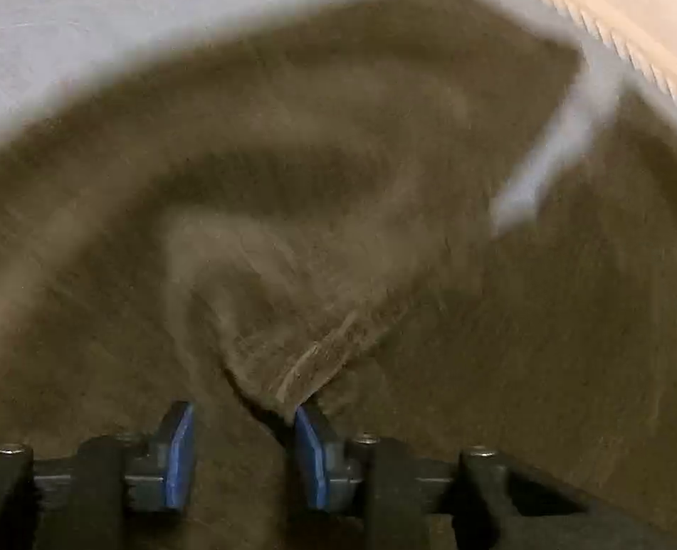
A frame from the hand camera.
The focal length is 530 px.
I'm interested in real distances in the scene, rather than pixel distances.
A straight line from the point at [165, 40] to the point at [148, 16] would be 47 mm long.
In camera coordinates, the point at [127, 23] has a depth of 357 mm.
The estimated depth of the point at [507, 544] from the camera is 66 mm.
